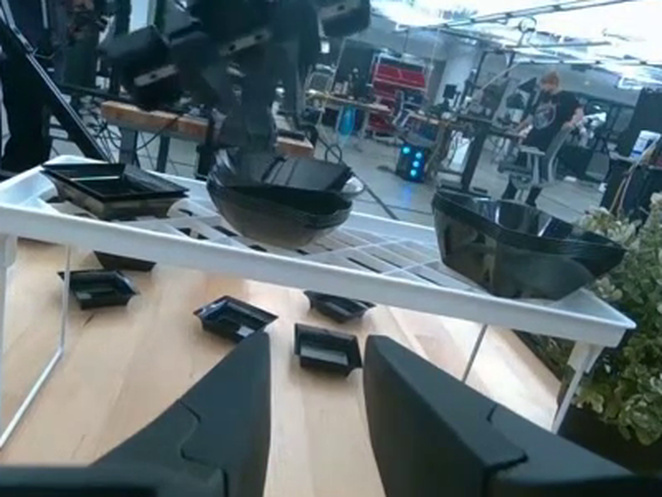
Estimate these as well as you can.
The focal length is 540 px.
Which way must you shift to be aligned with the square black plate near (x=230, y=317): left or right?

Hmm, left.

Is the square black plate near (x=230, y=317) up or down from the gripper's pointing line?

It's down.

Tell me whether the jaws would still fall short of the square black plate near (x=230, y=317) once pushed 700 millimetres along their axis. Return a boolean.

False

